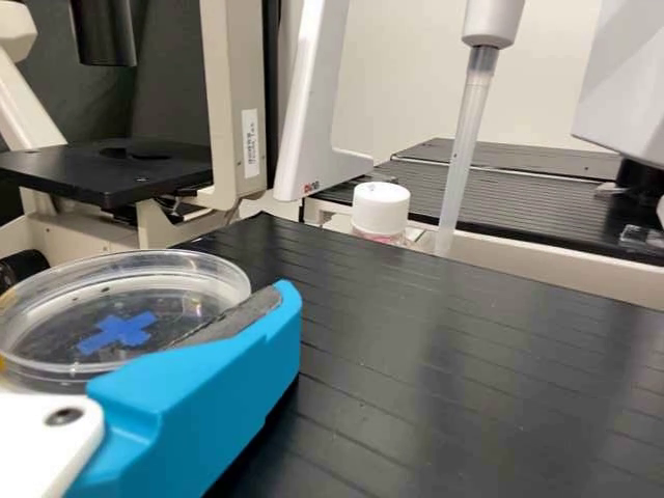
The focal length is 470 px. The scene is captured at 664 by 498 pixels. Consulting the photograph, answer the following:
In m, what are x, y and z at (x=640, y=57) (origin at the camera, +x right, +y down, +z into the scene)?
(0.265, -0.164, 0.402)

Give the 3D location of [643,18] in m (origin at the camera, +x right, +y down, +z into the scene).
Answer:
(0.269, -0.199, 0.401)

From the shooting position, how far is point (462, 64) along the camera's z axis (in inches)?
39.24

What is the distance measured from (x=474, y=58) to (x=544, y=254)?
150mm

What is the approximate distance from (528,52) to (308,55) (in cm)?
73.5

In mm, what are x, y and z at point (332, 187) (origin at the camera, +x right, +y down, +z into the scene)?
(1, -59, 447)

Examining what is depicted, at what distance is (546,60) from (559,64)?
0.026 metres

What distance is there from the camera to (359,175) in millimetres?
492

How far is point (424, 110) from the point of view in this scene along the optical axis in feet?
3.481

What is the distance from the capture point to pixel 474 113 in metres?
0.307

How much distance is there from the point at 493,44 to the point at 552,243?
0.152m

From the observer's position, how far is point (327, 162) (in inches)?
16.70

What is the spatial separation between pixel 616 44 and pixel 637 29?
0.040m

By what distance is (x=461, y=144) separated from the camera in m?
0.313

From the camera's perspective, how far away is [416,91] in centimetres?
105.7

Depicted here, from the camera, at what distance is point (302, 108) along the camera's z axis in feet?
1.210

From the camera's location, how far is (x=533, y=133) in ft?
3.165
